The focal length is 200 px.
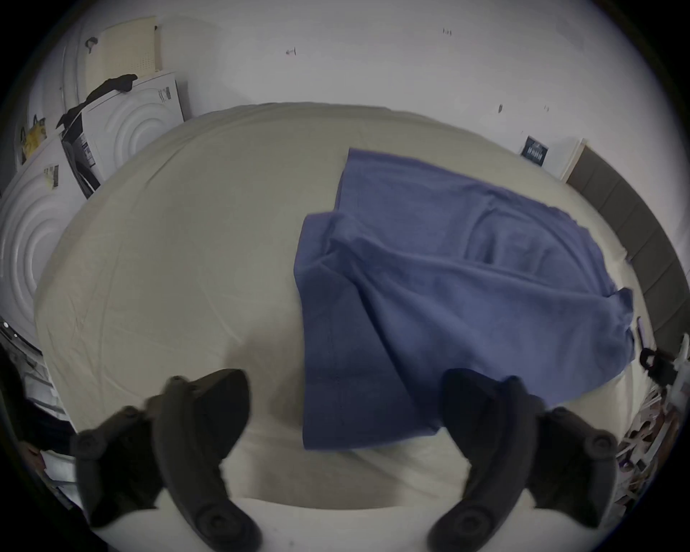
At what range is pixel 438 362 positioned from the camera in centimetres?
11.1

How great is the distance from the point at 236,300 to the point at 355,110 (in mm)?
688

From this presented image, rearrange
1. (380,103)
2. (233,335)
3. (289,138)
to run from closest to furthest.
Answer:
(233,335) → (289,138) → (380,103)

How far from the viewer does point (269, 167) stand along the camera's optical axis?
0.803 feet

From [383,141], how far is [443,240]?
27.0cm

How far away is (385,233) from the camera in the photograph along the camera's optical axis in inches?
7.04

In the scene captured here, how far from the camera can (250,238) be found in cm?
16.8

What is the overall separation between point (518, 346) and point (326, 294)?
159 mm

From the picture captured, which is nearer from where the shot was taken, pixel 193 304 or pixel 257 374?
pixel 257 374

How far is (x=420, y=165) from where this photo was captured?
258 millimetres

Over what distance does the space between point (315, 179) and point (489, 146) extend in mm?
669

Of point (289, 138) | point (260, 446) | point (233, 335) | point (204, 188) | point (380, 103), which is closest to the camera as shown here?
point (260, 446)

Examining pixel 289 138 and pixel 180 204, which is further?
pixel 289 138

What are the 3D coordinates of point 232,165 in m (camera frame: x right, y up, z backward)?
(-0.173, 0.172, -0.253)

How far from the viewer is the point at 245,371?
10.8 centimetres

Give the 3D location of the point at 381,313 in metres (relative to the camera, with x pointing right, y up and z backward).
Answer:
(0.023, -0.023, -0.128)

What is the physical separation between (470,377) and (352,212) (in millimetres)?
167

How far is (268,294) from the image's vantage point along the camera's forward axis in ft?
0.457

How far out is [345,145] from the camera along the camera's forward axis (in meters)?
0.300

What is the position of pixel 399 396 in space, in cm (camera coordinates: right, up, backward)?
(3.0, -6.6, -9.8)

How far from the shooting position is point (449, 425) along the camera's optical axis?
0.072m

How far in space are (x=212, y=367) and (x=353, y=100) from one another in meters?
1.032

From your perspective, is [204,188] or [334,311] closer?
[334,311]
